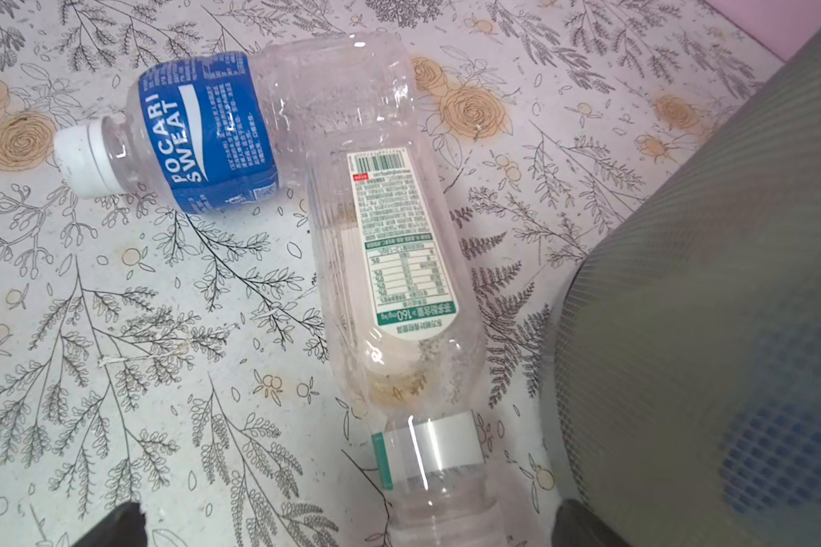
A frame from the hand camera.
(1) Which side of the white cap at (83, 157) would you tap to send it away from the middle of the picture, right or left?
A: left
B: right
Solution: B
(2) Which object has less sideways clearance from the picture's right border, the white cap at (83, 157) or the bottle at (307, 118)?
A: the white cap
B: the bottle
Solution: B
